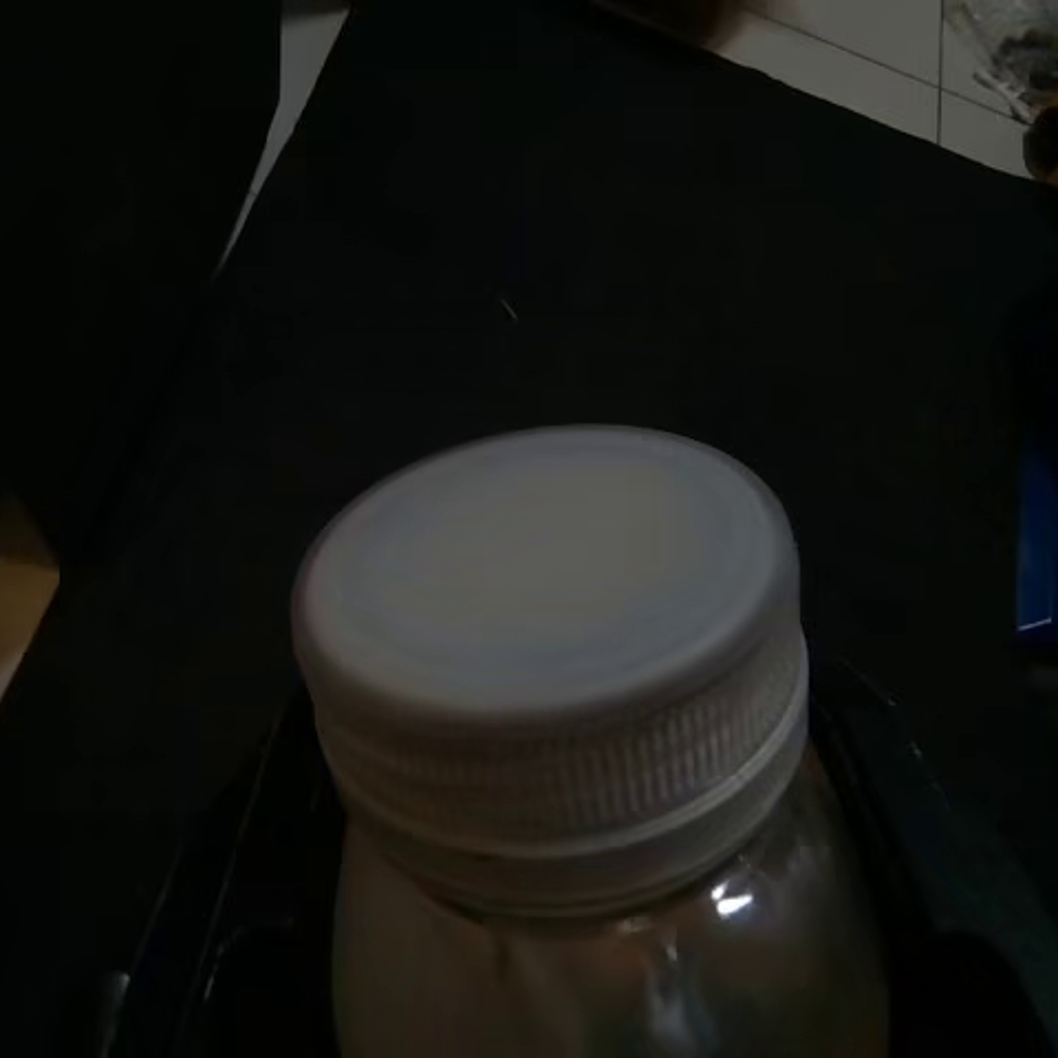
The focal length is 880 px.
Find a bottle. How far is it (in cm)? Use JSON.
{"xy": [598, 860], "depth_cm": 6.3}
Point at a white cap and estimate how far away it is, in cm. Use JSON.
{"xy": [549, 622], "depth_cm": 6.2}
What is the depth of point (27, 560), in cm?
50.8
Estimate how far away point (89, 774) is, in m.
0.476
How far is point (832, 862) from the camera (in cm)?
6.7
